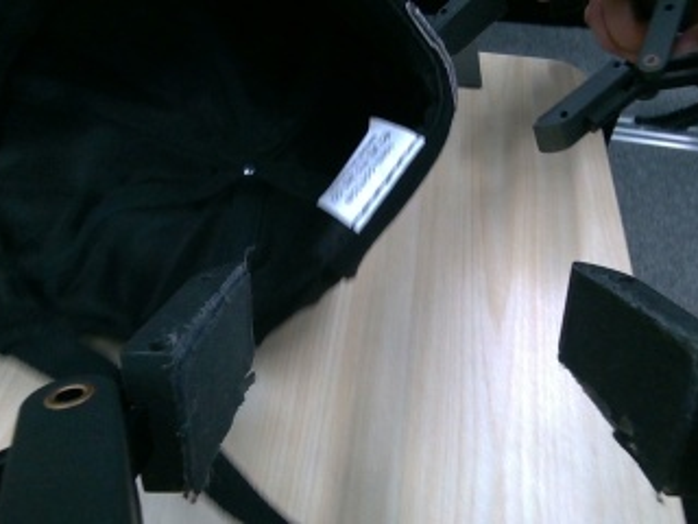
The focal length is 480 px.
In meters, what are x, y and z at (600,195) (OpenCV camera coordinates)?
(0.137, -0.036, 0.252)

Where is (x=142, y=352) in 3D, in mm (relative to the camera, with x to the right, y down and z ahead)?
(-28, 12, 66)

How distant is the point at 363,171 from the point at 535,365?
11.3 centimetres

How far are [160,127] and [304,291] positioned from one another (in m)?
0.132

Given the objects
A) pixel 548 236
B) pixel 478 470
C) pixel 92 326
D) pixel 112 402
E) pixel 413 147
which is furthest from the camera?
pixel 548 236

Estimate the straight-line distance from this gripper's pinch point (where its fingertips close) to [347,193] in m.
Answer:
0.061

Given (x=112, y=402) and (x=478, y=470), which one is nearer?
(x=112, y=402)

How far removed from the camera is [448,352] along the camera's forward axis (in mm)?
204

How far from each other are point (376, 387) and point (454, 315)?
49 mm

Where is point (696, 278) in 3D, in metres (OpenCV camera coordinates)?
(0.778, 0.036, 1.021)

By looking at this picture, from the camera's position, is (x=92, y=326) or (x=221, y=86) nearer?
(x=92, y=326)

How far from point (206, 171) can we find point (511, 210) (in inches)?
6.28

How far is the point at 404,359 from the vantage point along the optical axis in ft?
0.664

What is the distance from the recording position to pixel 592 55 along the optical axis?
4.629ft

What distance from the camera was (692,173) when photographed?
1189 millimetres

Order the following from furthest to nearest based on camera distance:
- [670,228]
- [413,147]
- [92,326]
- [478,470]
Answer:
1. [670,228]
2. [92,326]
3. [478,470]
4. [413,147]

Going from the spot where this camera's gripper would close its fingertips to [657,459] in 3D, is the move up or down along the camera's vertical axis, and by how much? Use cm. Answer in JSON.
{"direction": "down", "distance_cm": 2.3}

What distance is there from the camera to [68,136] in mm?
226

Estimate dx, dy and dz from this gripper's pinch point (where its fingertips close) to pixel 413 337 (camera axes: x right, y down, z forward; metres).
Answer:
(0.015, 0.026, 0.095)

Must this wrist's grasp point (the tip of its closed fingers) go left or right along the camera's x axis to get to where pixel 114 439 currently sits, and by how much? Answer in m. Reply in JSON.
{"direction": "left", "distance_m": 0.042}

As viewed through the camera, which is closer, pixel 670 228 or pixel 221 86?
pixel 221 86

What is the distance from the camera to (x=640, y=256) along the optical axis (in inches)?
41.37

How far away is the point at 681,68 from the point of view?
177mm

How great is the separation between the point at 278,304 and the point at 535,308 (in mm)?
119

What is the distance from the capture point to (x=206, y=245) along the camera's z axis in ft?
0.734

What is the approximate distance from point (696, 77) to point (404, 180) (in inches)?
4.95

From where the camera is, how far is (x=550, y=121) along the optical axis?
18.4 cm
